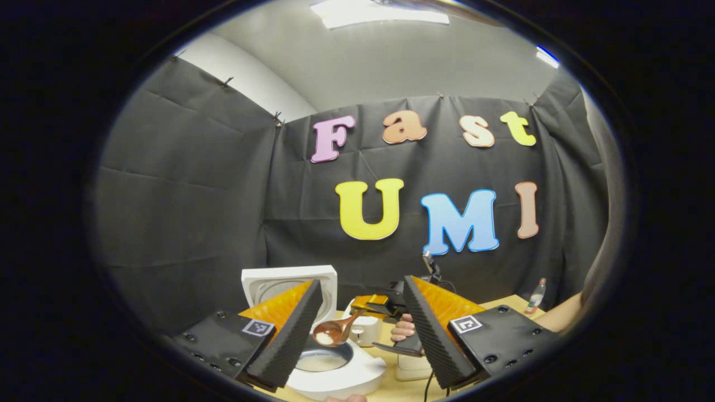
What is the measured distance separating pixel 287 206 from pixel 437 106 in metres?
1.13

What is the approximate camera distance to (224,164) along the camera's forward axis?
0.76m

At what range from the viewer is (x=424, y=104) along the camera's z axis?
34.80 inches

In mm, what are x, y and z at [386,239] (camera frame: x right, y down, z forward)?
(135, 196, 826)

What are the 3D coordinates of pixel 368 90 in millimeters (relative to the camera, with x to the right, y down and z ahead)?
(155, -1788, 2025)

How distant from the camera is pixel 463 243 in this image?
2.249 feet

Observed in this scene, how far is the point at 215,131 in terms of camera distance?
690 mm

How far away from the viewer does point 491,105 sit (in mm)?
698

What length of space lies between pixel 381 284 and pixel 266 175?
1025mm

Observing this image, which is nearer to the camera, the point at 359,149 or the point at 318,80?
the point at 359,149

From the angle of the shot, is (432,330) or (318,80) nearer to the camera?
(432,330)

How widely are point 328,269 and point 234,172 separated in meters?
0.84

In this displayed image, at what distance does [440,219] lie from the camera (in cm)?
75.0

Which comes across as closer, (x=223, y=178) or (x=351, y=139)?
(x=223, y=178)

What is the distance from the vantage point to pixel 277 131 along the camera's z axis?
1.18m

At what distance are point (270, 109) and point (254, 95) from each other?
27.6 centimetres

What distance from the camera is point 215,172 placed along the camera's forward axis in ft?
2.33
